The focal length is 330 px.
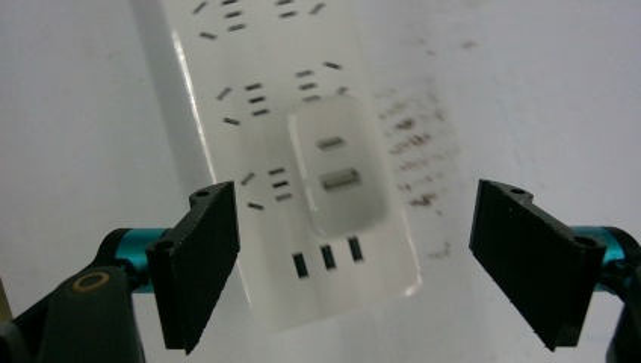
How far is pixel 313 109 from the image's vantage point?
0.159 meters

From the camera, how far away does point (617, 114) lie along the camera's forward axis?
198mm

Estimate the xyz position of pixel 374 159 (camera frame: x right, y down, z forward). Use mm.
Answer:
(26, -10, 160)

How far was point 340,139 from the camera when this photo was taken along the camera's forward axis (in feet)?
0.523

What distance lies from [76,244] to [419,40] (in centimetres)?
22.6

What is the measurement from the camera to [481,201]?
98mm

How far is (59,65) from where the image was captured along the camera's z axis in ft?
0.585

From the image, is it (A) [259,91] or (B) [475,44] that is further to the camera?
(B) [475,44]

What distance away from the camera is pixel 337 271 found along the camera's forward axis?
160 mm

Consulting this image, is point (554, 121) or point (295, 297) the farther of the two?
point (554, 121)

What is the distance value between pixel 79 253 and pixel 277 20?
0.541ft

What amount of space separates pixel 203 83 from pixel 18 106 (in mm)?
111

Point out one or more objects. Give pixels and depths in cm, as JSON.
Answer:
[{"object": "strip", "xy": [257, 97], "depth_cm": 15.7}, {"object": "white charger block", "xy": [342, 167], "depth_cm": 16.0}]

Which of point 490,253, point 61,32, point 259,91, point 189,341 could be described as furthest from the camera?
point 61,32

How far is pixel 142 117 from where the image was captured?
181 mm

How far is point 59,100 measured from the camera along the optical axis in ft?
0.586

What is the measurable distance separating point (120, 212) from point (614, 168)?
0.959 feet

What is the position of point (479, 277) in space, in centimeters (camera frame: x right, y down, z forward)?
(9.5, 5.8, 19.5)
